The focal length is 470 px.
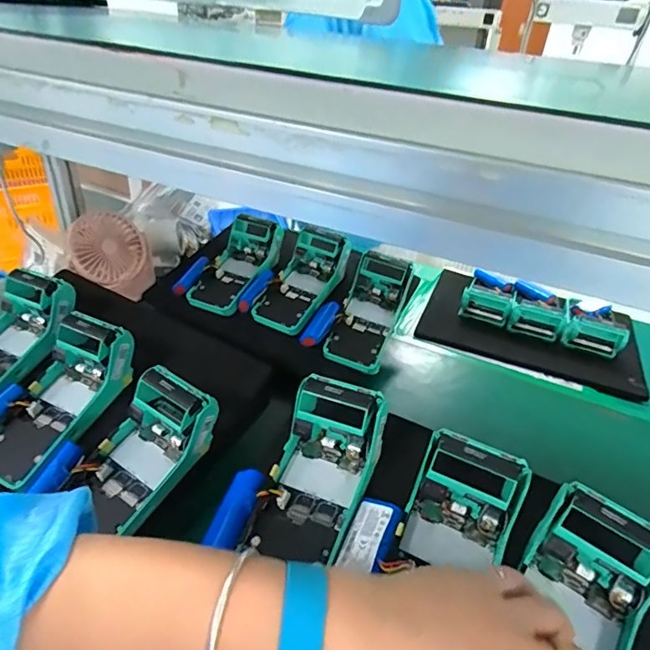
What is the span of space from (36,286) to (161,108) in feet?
1.34

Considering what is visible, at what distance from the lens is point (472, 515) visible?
0.37 meters

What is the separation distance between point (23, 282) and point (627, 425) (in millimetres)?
762

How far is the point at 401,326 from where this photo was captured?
79.7cm

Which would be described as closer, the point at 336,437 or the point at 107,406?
the point at 336,437

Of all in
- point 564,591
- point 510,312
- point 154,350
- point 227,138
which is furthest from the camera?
point 510,312

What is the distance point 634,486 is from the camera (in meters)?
0.59

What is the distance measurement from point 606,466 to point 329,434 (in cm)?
42.2

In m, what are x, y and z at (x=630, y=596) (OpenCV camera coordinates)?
(0.208, 0.184, 0.322)

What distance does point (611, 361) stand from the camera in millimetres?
734

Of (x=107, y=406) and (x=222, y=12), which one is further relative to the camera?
(x=222, y=12)

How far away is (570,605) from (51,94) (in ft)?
1.48

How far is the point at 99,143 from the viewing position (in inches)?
9.30

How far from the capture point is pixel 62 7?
0.47 metres

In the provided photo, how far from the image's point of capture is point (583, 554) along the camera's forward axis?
1.083ft

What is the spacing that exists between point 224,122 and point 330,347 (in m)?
0.43

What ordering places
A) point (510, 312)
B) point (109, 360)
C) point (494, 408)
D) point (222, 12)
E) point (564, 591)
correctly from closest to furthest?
point (564, 591) → point (109, 360) → point (222, 12) → point (494, 408) → point (510, 312)

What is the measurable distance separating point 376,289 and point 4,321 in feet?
1.50

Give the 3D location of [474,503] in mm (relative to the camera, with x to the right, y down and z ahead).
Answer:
(116, 138, 365)

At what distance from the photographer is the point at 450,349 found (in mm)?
734

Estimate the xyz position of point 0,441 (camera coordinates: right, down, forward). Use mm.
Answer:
(-309, 111, 451)

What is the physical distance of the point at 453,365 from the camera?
0.70 metres

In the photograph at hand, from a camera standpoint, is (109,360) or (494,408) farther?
(494,408)
